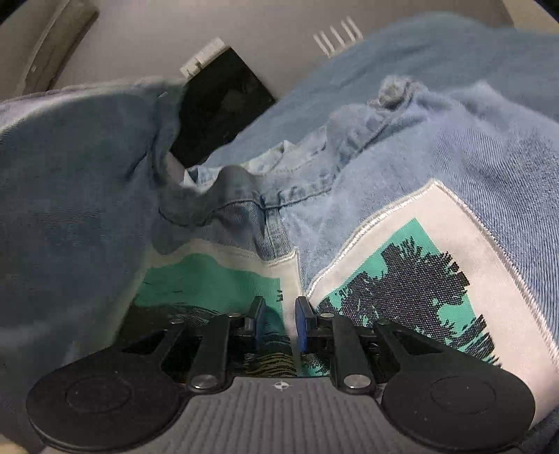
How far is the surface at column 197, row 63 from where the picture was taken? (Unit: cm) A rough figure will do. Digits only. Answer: 137
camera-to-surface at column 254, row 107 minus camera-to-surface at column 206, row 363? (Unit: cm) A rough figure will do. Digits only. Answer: 137
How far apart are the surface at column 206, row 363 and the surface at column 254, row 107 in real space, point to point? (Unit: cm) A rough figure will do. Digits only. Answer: 162
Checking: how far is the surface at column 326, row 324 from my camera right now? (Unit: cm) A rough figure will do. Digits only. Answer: 10
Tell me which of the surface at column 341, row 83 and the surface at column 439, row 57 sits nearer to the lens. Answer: surface at column 439, row 57
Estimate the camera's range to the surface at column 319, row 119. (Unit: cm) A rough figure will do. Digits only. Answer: 41
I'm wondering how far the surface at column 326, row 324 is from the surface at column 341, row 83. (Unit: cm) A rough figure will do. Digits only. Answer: 54
